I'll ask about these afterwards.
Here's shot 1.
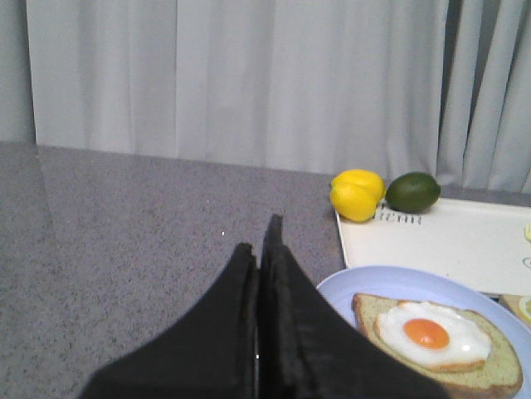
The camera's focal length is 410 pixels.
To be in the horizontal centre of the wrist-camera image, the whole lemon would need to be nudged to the left.
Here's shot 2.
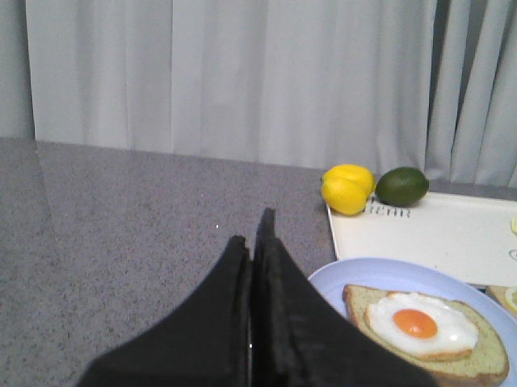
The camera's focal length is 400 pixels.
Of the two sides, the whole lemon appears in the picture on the right.
